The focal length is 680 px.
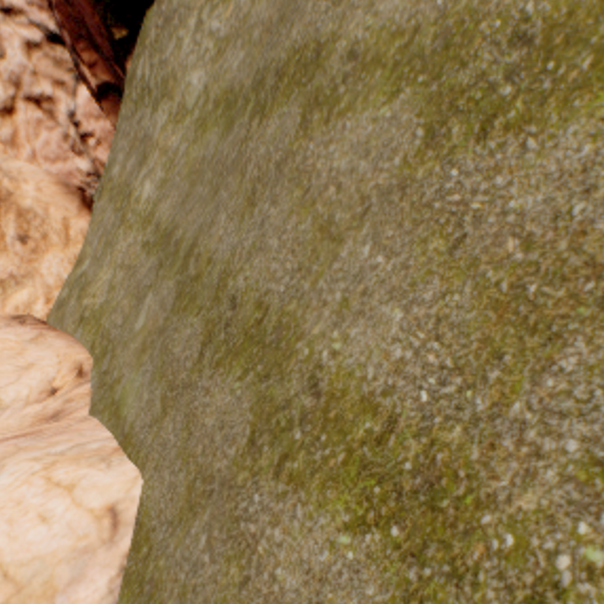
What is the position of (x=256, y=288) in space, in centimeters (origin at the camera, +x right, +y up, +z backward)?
(-56, 12, -807)

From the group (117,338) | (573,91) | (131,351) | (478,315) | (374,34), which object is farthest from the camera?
(117,338)

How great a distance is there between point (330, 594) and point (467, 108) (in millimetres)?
3992

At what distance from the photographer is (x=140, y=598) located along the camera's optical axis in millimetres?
7137

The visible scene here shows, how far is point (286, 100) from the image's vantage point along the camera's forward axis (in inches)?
396

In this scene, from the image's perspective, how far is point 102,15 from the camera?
3088cm

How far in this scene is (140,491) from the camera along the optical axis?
359 inches

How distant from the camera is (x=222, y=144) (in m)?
13.9

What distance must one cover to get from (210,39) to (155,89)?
406 centimetres

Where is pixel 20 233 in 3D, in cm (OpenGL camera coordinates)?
(-1113, 259, -2634)

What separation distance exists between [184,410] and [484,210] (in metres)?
5.00

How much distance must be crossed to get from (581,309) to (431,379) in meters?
1.07

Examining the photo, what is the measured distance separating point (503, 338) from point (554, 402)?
0.62m

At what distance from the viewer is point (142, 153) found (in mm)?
21341

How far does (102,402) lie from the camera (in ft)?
46.2

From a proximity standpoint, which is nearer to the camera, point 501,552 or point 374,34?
point 501,552

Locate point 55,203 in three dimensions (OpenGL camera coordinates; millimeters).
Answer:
(-10563, 4032, -28915)

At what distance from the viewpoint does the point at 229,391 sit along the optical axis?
7.41m

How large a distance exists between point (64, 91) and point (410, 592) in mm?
56792

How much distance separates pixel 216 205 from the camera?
38.8ft

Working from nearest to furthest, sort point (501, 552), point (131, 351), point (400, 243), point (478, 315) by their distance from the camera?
point (501, 552) < point (478, 315) < point (400, 243) < point (131, 351)

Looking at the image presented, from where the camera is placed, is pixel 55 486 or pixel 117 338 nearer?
pixel 55 486

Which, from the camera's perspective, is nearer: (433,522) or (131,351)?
(433,522)
